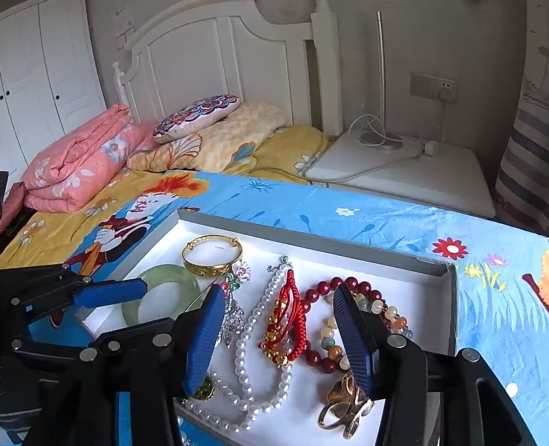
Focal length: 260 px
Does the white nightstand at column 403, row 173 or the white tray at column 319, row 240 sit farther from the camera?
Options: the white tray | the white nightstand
the white nightstand
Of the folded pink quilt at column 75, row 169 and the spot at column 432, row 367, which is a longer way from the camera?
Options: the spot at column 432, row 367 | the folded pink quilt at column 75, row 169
the folded pink quilt at column 75, row 169
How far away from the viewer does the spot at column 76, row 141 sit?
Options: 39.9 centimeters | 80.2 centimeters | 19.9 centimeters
80.2 centimeters
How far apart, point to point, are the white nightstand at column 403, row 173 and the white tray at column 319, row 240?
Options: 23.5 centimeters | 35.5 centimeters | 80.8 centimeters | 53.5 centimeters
53.5 centimeters
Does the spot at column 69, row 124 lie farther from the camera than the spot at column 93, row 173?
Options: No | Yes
Yes
